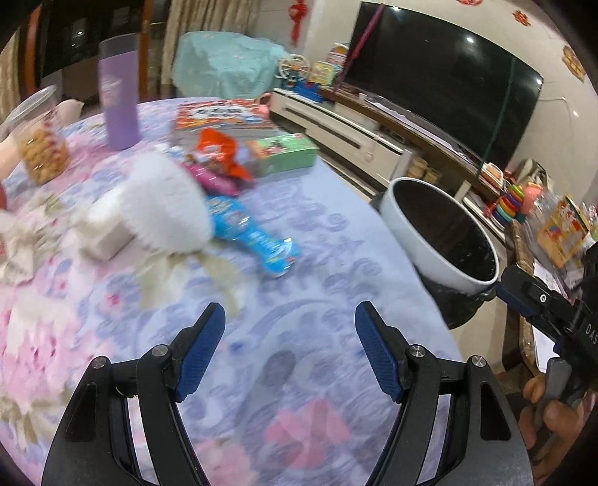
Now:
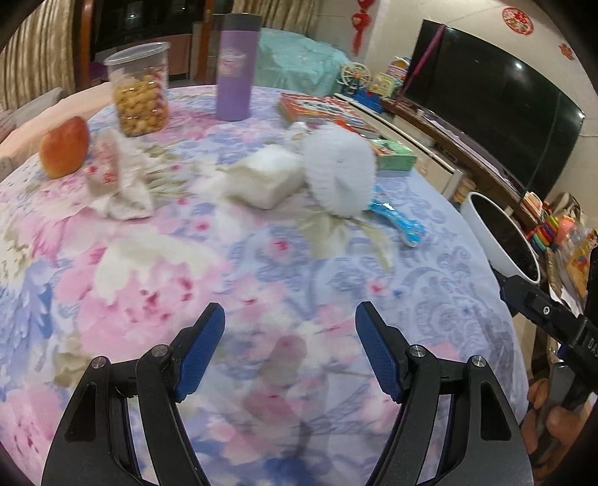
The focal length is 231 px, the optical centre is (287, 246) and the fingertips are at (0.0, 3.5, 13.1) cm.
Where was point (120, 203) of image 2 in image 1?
[13, 270]
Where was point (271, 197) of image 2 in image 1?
[103, 249]
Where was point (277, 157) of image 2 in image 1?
[108, 203]
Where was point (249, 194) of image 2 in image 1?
[90, 247]
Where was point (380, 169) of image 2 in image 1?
[268, 173]
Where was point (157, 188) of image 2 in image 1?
[42, 246]
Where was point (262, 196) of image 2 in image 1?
[95, 249]
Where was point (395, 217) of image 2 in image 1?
[253, 241]
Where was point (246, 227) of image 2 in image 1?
[89, 282]
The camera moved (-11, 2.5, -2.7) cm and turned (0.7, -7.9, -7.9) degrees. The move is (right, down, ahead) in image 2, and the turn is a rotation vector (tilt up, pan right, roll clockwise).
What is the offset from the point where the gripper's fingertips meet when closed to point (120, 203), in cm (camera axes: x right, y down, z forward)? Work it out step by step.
Match in image 1: (13, 270)
Lens distortion: too large to triangulate
Estimated depth ≈ 15.7 cm
Right of the camera ≈ -14.2 cm
Down from the camera ≈ -3.6 cm
Offset = (right, down, depth) - fingertips = (-14.2, -3.6, 15.7) - (0.0, 3.5, 13.1) = (-14.2, -7.1, 2.6) cm
Is that point where the fingertips would close? no
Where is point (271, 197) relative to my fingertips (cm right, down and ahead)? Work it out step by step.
Match in image 1: (103, 249)
Lens distortion: too large to triangulate
Estimated depth ≈ 18.5 cm
Right of the camera = (x - centre x) × depth / focal length = (271 - 287) × 18.5 / 231 = -1.3 cm
Down from the camera = (y - centre y) × depth / focal length = (197 - 246) × 18.5 / 231 = -3.9 cm
Offset = (right, down, depth) - fingertips = (-1.3, -3.9, 18.5) - (0.0, 3.5, 13.1) = (-1.3, -7.4, 5.4) cm
Is that point where the fingertips would close? no
